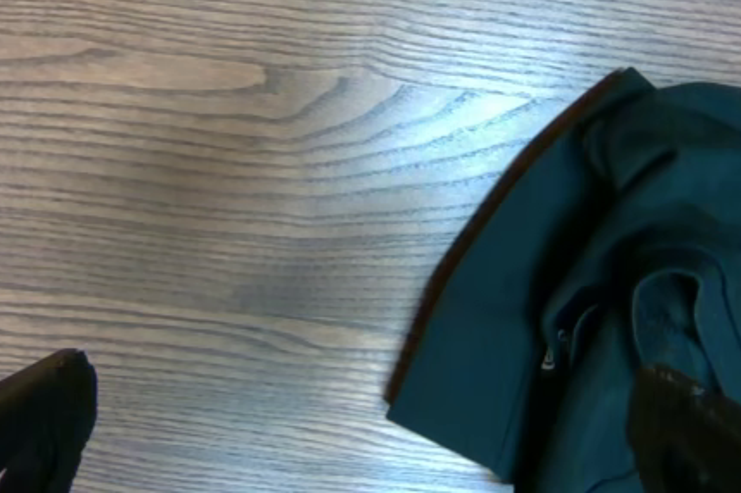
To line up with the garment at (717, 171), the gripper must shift right.
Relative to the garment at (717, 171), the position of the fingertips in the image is lower.
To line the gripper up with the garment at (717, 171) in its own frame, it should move 0.166 metres to the right and 0.038 metres down.
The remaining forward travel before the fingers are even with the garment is 0.168 metres.
